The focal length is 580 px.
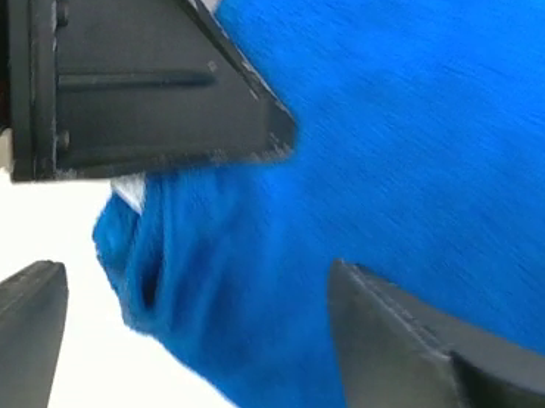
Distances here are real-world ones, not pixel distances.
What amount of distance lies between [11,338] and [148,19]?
3.41 inches

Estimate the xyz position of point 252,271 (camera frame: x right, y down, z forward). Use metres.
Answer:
(-0.007, 0.022, 0.190)

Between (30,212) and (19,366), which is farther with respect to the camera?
(30,212)

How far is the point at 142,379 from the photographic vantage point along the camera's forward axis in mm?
222

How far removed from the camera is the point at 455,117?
0.17 metres

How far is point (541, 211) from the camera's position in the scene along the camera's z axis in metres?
0.17

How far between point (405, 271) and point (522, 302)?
0.03 metres

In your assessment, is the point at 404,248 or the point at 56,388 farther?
the point at 56,388

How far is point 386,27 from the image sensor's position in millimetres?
175

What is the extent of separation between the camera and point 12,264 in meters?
0.24

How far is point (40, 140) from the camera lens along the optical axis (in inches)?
5.04

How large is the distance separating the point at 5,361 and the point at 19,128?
5.2 cm

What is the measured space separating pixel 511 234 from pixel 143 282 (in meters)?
0.11

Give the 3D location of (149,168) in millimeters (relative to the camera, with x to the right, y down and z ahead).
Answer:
(-33, -10, 155)

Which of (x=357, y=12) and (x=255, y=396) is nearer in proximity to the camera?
(x=357, y=12)

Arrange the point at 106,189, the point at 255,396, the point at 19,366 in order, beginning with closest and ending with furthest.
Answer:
the point at 19,366 < the point at 255,396 < the point at 106,189

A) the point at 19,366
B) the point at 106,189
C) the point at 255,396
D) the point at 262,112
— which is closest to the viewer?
the point at 19,366

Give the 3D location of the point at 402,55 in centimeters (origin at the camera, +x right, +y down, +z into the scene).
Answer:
(3.7, -4.3, 17.4)

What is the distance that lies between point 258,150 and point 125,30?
0.05 m

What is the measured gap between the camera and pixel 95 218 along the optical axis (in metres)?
0.22

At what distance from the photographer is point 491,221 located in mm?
169

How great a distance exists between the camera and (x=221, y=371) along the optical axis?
0.660ft

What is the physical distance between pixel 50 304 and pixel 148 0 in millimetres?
81
